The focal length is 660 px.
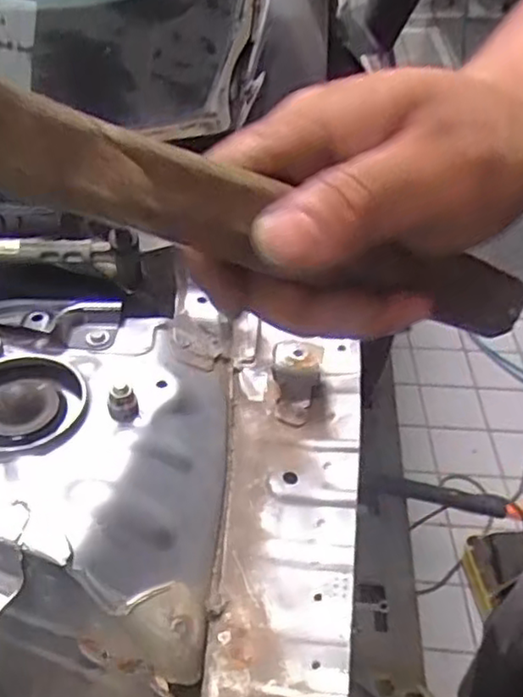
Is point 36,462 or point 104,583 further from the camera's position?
point 36,462

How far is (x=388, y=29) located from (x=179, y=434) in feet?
2.064

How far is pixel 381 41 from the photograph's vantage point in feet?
2.786

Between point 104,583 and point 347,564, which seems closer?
point 104,583

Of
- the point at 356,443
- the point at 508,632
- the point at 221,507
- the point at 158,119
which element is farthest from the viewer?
the point at 508,632

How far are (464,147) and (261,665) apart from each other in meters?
0.279

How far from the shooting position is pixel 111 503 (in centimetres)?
36.2

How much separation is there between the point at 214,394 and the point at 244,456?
0.050 metres

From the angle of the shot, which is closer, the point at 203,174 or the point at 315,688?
the point at 203,174

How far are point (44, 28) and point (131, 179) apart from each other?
494 mm

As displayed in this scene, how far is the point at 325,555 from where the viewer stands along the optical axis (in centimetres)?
40.4

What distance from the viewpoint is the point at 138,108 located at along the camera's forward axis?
1.829 ft

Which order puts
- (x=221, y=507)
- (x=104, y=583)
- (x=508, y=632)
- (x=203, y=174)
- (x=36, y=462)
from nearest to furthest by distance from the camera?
(x=203, y=174)
(x=104, y=583)
(x=36, y=462)
(x=221, y=507)
(x=508, y=632)

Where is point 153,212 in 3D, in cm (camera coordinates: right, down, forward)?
(-3.0, -3.6, 17.9)

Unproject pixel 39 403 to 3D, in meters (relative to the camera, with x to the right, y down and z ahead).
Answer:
(-0.144, 0.036, 0.408)

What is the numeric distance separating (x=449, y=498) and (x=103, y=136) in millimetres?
1712

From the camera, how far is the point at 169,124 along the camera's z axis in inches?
21.84

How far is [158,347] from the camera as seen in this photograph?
1.535 ft

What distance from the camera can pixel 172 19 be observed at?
23.45 inches

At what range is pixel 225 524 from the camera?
0.412 meters

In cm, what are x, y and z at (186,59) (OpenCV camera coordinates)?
(-6.9, -24.1, 58.4)

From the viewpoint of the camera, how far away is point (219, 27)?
2.015ft

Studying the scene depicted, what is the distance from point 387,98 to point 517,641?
1.961ft
